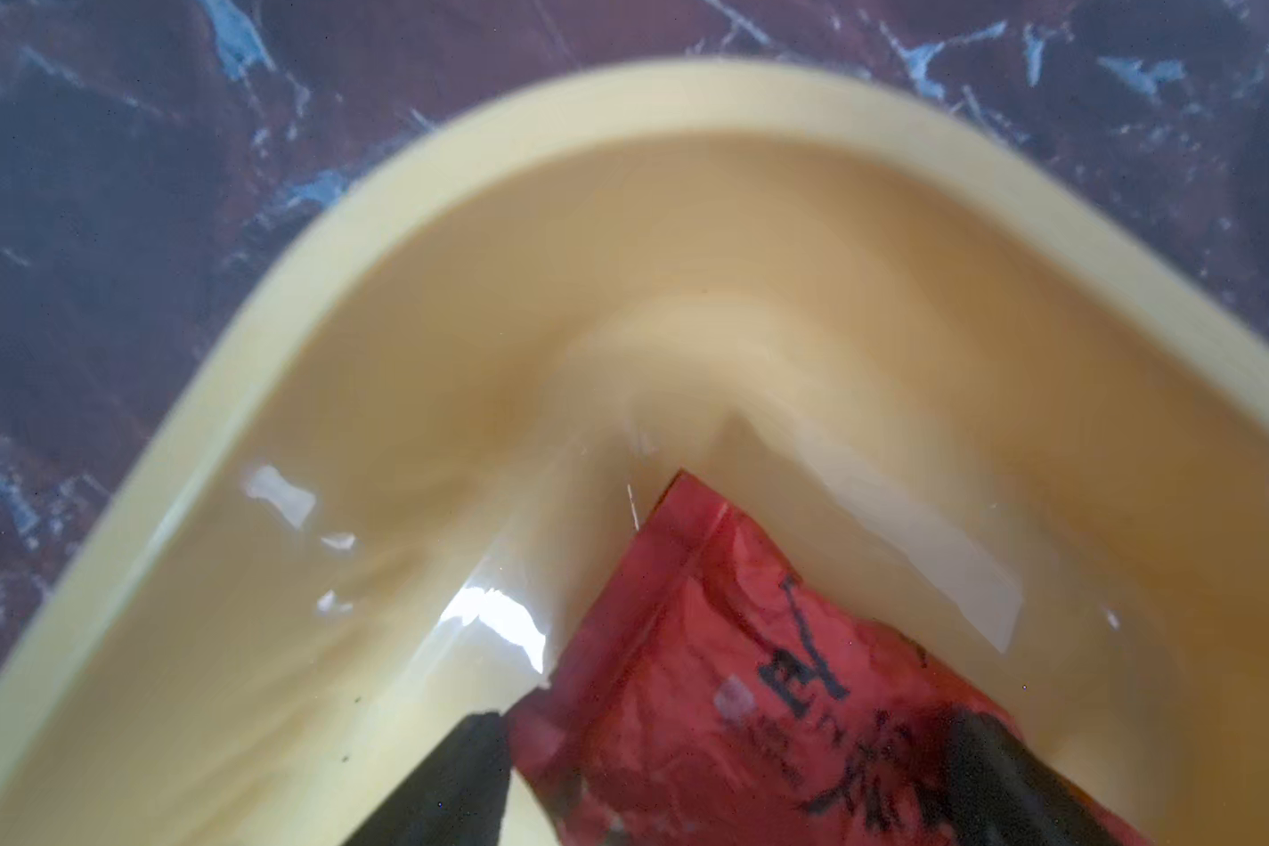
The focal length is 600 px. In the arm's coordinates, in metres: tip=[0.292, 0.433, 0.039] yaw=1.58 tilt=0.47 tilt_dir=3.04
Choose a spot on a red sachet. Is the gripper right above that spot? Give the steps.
Red sachet: pixel (728, 746)
Where the gripper would land: (726, 744)
Gap right in the image ≈ 0.000 m
Gap up in the image ≈ 0.003 m
Image right, in the arm's axes = (cos(yaw), sin(yaw)) = (cos(1.58), sin(1.58)) = (-0.009, 1.000)
Image up, in the arm's axes = (-sin(yaw), cos(yaw)) = (-1.000, -0.009)
Move = gap right · image right + gap up · image up = 0.000 · (-0.009, 1.000) + 0.003 · (-1.000, -0.009) = (-0.003, 0.000) m
New position = tip + move = (0.292, 0.433) + (-0.003, 0.000) = (0.289, 0.433) m
Length of the move = √((-0.003)² + 0.000²) = 0.003 m
Lined up (within 0.02 m)? 0.003 < 0.02, so yes
